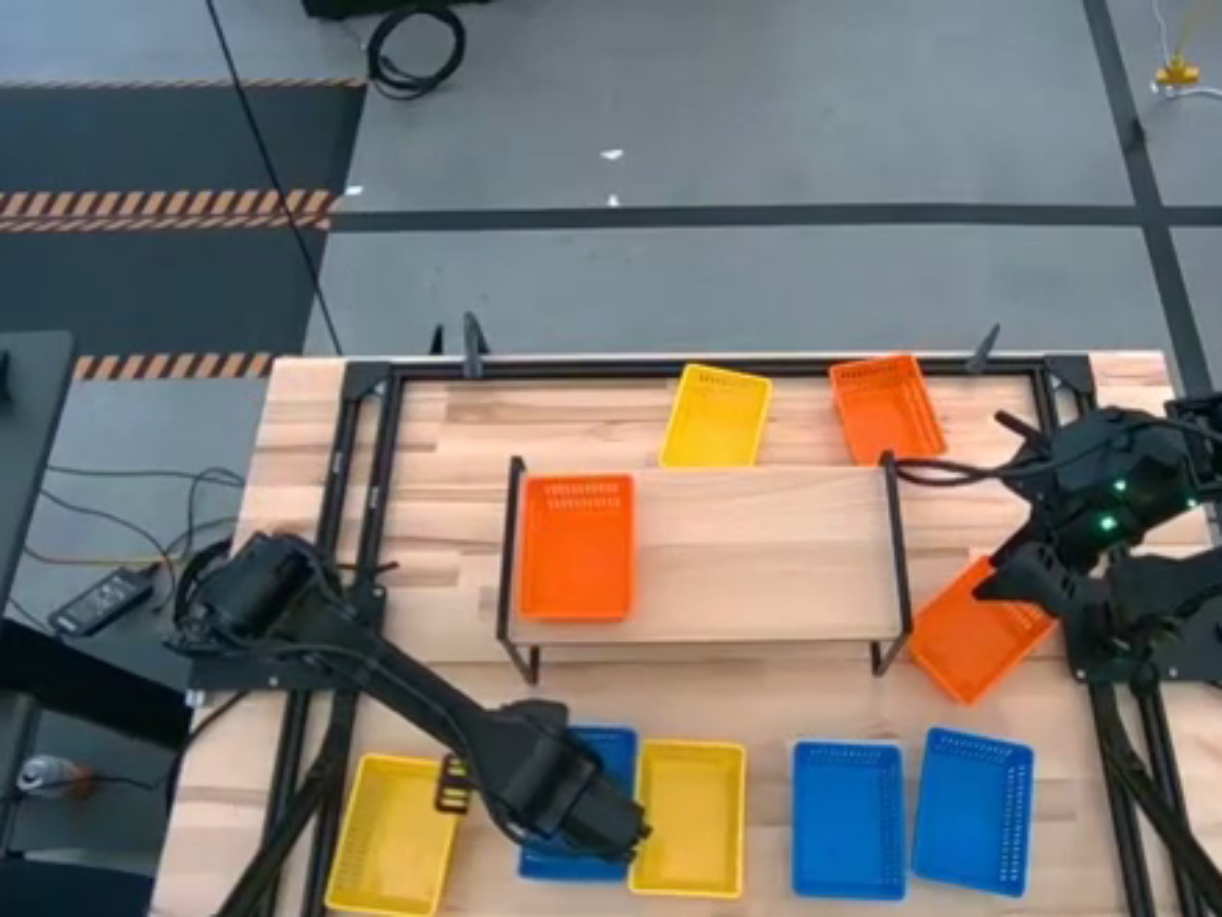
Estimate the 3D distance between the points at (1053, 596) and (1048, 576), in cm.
1.5
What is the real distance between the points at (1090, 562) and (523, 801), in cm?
49.1
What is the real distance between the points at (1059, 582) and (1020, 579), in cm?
2.9
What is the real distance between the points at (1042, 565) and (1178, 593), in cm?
30.3
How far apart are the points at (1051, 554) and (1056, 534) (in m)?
0.038
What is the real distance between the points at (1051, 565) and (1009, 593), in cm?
7.3
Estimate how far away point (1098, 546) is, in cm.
71.1
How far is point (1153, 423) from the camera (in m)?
0.608
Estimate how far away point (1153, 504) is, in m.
0.671
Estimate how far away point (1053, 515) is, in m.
0.715
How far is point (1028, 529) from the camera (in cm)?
79.9
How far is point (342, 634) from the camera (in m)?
0.639
